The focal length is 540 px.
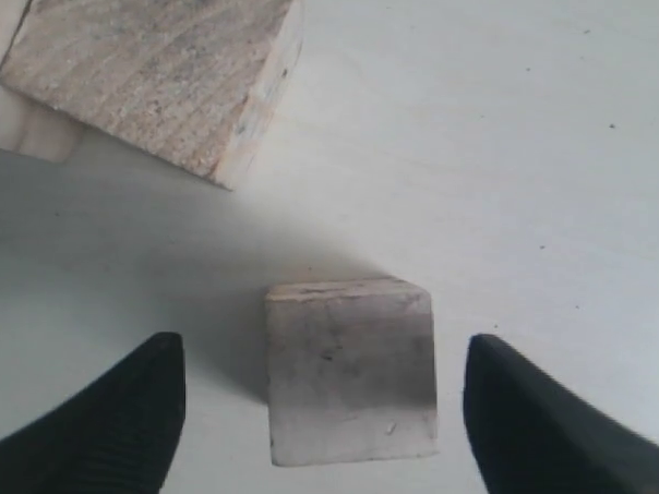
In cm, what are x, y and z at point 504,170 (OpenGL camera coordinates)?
(5.5, 2.4, -16.9)

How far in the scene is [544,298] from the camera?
6.78 inches

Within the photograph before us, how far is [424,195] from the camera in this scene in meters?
0.17

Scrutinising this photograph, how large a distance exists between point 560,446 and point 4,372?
0.512 ft

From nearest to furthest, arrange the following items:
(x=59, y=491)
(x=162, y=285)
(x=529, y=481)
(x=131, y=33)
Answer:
1. (x=59, y=491)
2. (x=529, y=481)
3. (x=131, y=33)
4. (x=162, y=285)

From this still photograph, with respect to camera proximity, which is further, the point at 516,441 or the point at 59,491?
the point at 516,441

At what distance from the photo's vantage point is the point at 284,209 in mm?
166

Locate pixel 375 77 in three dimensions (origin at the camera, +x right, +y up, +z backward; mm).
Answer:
(14, 53, -166)

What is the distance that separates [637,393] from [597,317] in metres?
0.03

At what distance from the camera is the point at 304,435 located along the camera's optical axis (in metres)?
0.12

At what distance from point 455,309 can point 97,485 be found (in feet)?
0.39

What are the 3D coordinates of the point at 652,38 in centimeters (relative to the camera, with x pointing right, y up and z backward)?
(10.2, 6.6, -17.0)

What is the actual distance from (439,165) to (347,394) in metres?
0.08

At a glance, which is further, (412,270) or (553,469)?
(412,270)

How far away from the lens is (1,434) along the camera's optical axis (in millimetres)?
165

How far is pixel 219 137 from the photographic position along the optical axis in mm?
115

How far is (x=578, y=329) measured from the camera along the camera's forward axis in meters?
0.17

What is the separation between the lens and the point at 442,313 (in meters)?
0.17

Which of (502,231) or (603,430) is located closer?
(603,430)

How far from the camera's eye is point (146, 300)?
16.5 centimetres

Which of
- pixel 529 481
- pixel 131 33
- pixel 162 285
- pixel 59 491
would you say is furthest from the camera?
pixel 162 285

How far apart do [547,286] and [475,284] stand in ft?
0.07

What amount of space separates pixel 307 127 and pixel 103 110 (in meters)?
0.07
